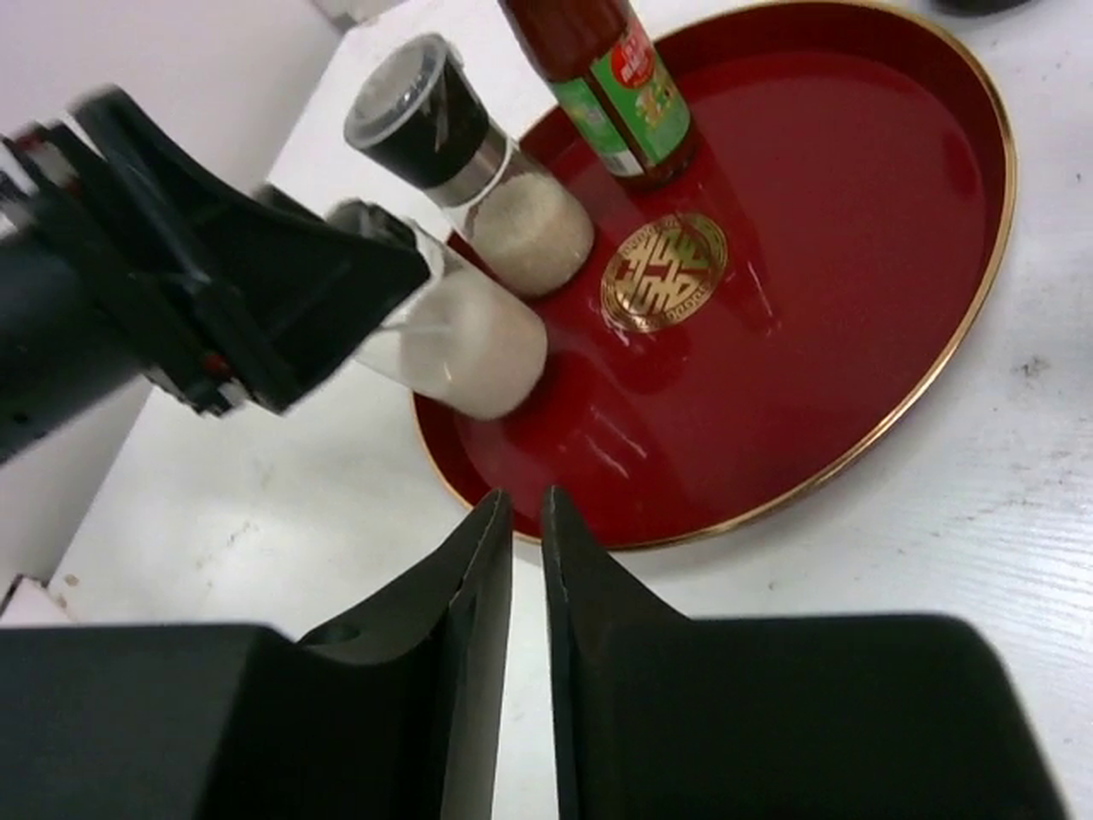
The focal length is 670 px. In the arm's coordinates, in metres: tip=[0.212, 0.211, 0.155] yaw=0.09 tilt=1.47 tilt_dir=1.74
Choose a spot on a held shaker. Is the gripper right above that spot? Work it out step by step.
Held shaker: pixel (461, 333)
Going straight down, the gripper lands at: (752, 635)
Gap right in the image ≈ -0.086 m
Gap up in the image ≈ 0.131 m
Image right, in the arm's axes = (cos(yaw), sin(yaw)) = (cos(0.09), sin(0.09)) = (0.996, 0.090)
Image up, in the arm's axes = (-sin(yaw), cos(yaw)) = (-0.090, 0.996)
Move = gap right * image right + gap up * image up = -0.086 * (0.996, 0.090) + 0.131 * (-0.090, 0.996) = (-0.097, 0.123) m
New position = tip + move = (0.212, 0.211) + (-0.097, 0.123) = (0.115, 0.334) m
Length of the move = sqrt((-0.097)^2 + 0.123^2) = 0.157 m
Lined up (within 0.02 m)? 0.157 >= 0.02, so no
